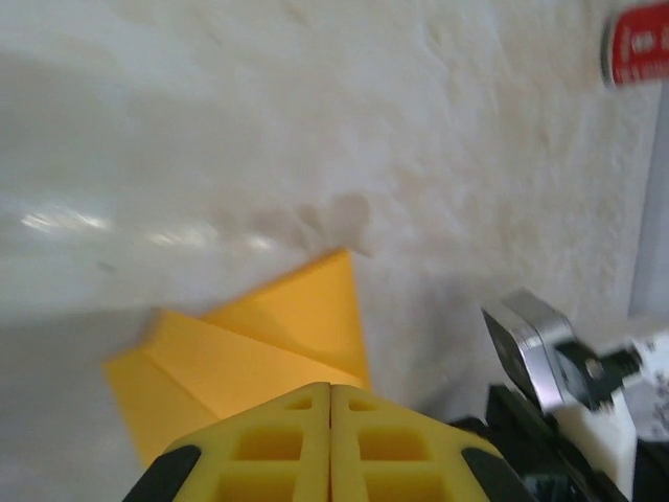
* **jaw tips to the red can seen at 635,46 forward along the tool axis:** 32.2 centimeters
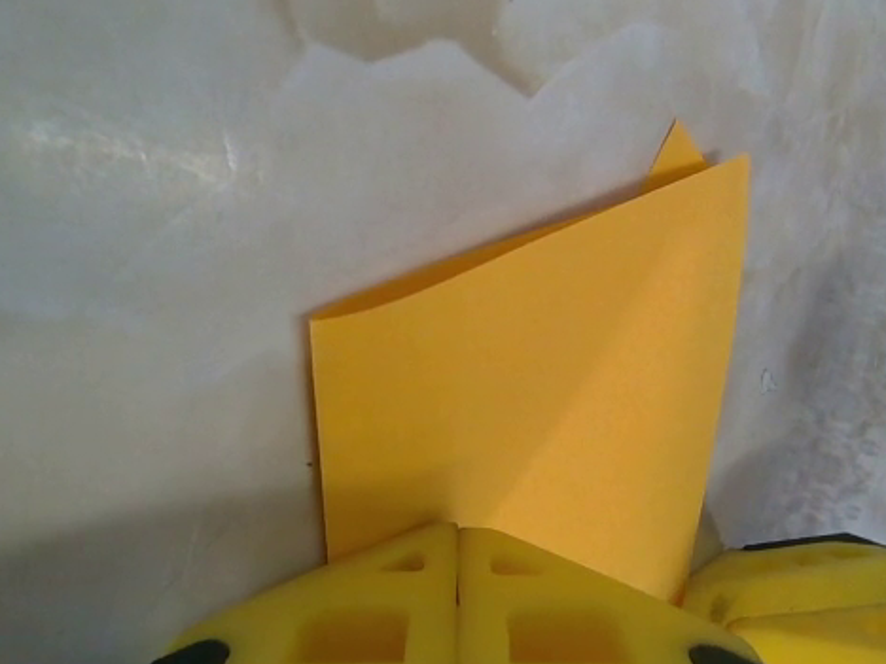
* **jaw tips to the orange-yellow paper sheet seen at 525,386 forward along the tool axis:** 1.7 centimeters
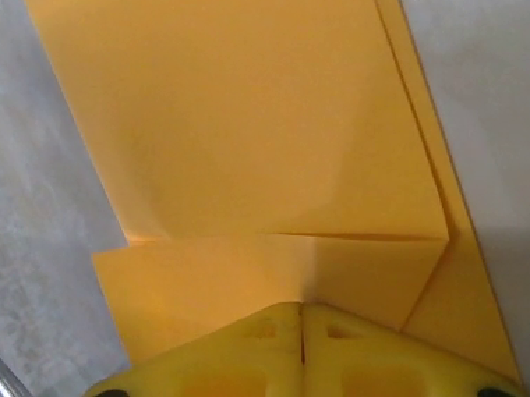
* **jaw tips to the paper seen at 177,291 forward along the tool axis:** 2.9 centimeters
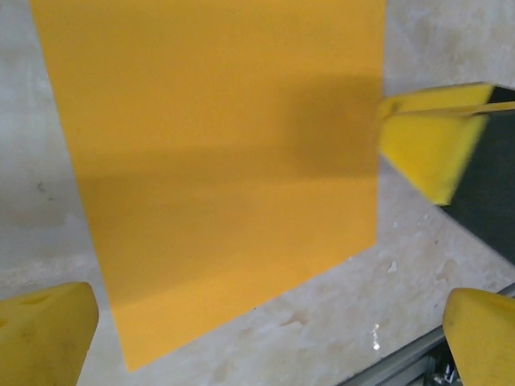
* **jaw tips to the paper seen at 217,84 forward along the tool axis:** 10.6 centimeters
